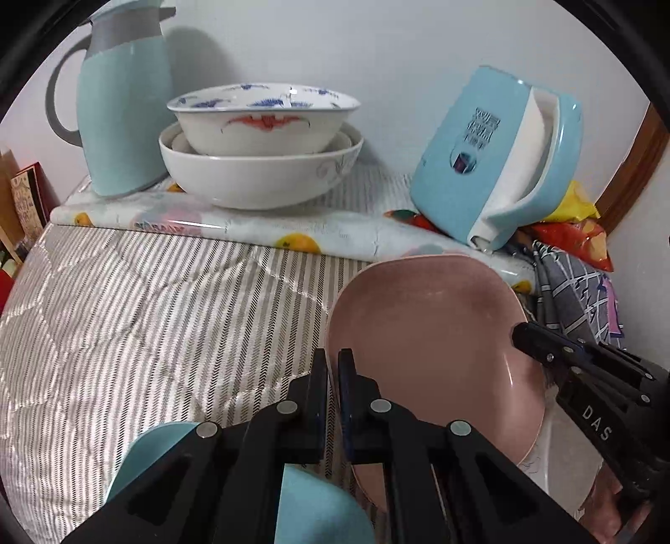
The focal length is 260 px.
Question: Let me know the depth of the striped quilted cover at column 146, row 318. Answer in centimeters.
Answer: In camera coordinates, the striped quilted cover at column 146, row 318 has a depth of 15.9 cm.

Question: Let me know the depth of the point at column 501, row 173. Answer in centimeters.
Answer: In camera coordinates, the point at column 501, row 173 has a depth of 18.2 cm.

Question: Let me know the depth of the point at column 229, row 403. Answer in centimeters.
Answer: In camera coordinates, the point at column 229, row 403 has a depth of 14.4 cm.

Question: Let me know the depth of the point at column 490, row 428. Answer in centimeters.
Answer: In camera coordinates, the point at column 490, row 428 has a depth of 13.1 cm.

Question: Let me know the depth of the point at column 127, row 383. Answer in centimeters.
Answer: In camera coordinates, the point at column 127, row 383 has a depth of 13.0 cm.

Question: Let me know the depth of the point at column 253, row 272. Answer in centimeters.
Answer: In camera coordinates, the point at column 253, row 272 has a depth of 19.9 cm.

